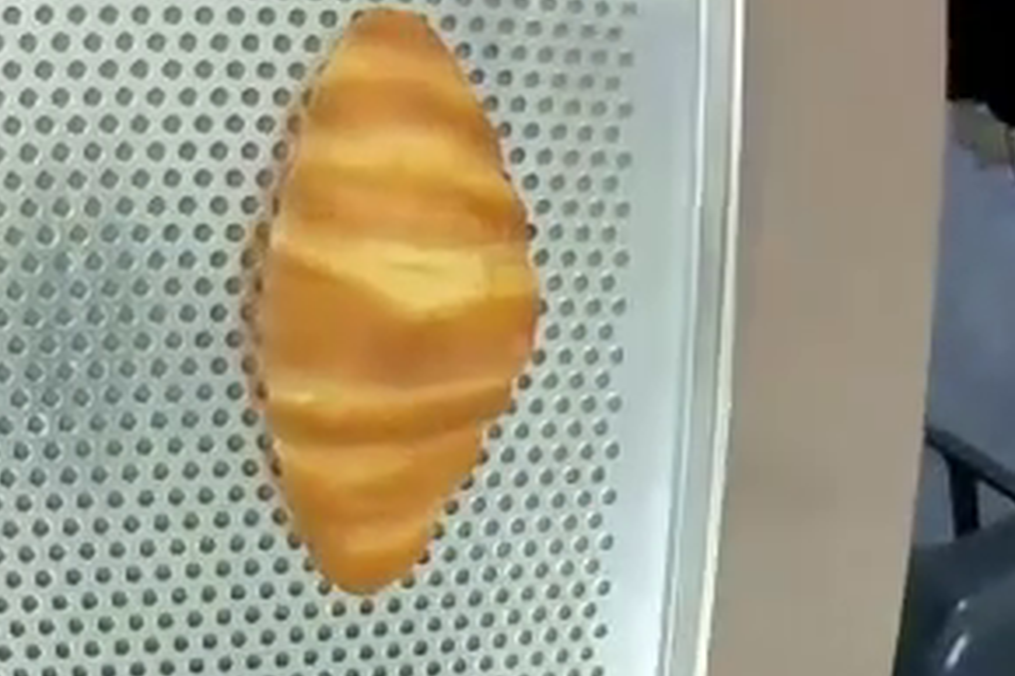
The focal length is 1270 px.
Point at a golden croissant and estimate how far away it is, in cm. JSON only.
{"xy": [393, 330], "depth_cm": 28.7}
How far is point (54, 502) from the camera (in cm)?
32.9
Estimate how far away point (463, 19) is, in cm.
32.7
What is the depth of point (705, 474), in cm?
35.7
